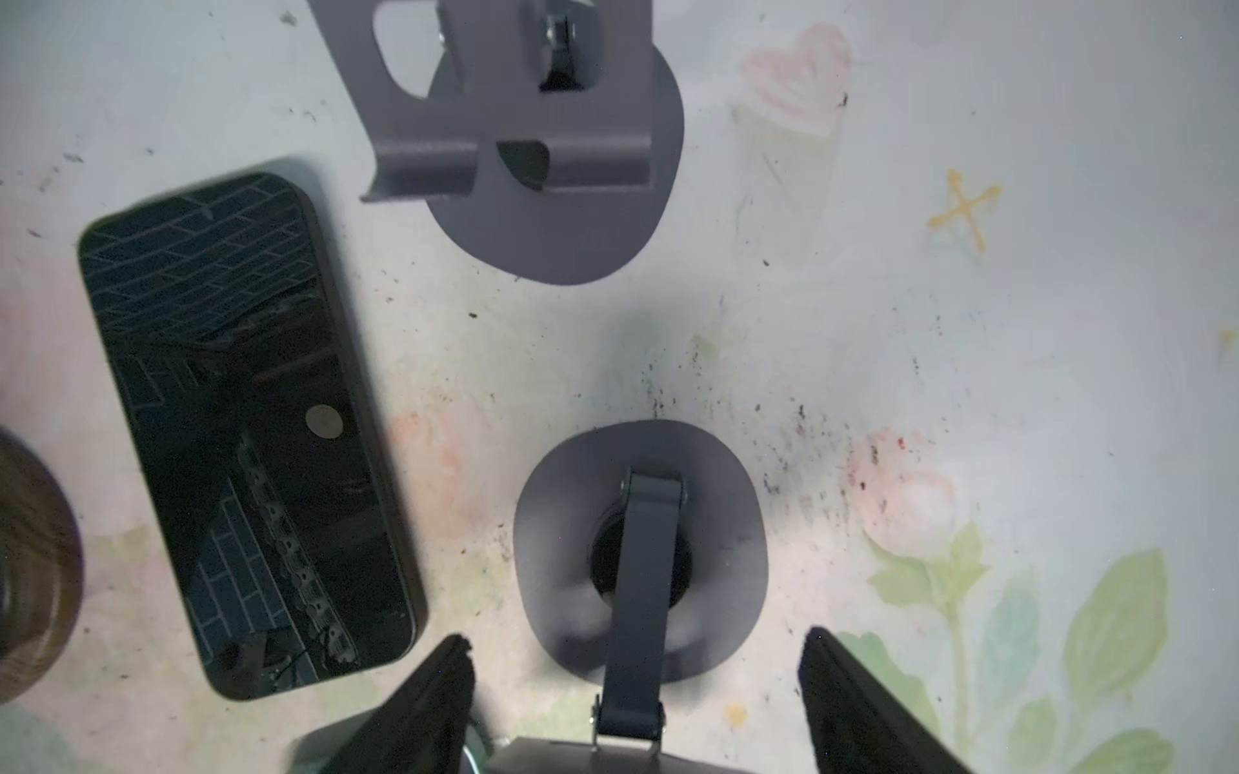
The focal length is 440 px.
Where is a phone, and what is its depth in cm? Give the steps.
Location: (208, 269)
Edge pixels: (142, 470), (372, 400)
Apparent size = √((372 − 142)² + (470 − 400)²) = 240 px
Actual size ≈ 7.5 cm
Depth = focal length × actual size ÷ apparent size = 440 × 7.5 ÷ 240 = 13.8 cm
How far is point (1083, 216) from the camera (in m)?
0.143
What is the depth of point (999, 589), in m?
0.147
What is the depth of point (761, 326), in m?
0.144
